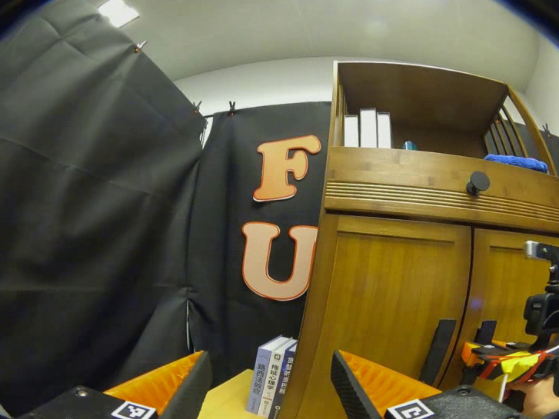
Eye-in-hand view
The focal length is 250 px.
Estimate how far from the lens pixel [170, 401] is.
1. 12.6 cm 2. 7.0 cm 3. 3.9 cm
2.
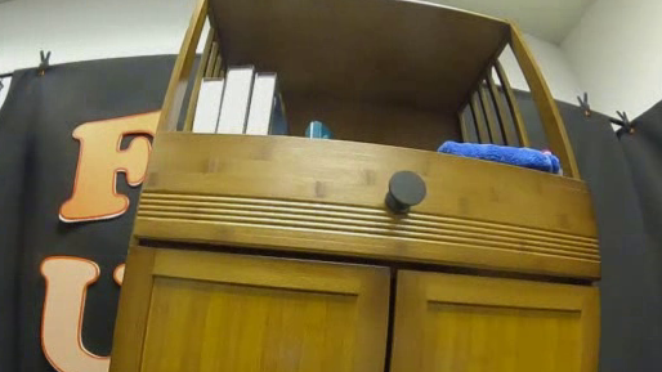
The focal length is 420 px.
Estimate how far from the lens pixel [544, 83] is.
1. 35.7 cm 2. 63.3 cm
2.
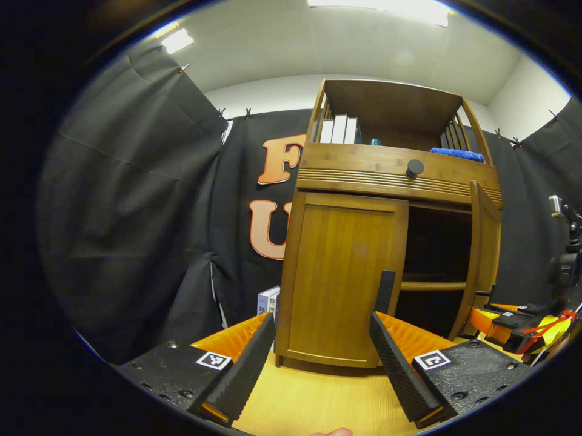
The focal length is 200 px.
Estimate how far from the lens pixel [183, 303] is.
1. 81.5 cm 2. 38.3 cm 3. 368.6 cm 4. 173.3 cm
1.
